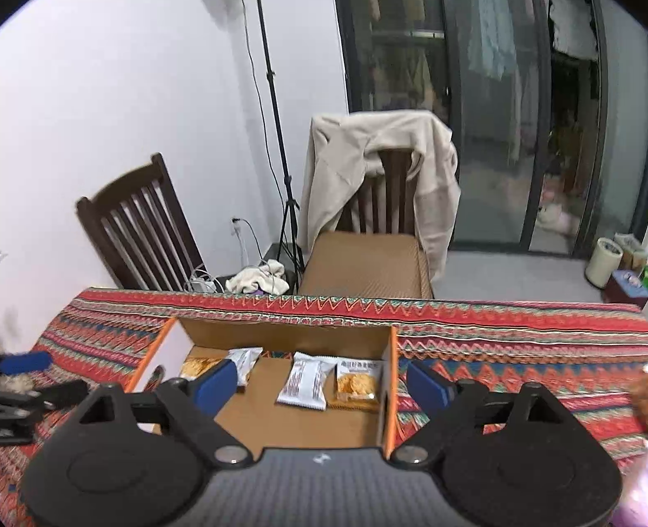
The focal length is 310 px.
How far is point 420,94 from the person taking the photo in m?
1.524

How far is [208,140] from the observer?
1.291 meters

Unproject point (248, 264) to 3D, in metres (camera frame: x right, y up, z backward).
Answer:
(-0.431, -0.001, -1.720)

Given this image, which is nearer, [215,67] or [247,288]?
[247,288]

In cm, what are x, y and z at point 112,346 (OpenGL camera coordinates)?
(-41.3, -15.1, -47.6)

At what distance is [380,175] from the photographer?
103.3 cm

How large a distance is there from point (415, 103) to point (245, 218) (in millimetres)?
1188

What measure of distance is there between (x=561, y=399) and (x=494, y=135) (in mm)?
1821

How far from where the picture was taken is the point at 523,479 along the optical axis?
0.122 feet

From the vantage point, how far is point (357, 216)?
3.729 ft

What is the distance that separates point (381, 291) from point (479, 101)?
1.493 meters

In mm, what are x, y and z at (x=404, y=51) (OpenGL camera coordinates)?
(453, 1216, -1398)

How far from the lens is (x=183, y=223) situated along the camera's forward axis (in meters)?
1.071

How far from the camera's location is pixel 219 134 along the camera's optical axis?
1378 millimetres

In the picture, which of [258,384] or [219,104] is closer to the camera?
[258,384]

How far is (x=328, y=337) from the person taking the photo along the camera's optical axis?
391 millimetres

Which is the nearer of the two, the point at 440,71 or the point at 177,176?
the point at 177,176

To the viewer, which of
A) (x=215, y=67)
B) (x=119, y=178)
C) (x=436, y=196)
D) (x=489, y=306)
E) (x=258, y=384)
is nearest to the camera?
(x=258, y=384)

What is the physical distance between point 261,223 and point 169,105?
0.997 meters

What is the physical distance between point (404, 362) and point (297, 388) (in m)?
0.151

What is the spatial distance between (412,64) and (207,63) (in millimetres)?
1093

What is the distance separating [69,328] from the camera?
0.533 metres

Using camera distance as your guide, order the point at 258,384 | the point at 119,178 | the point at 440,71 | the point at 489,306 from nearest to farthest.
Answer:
the point at 258,384 → the point at 489,306 → the point at 119,178 → the point at 440,71
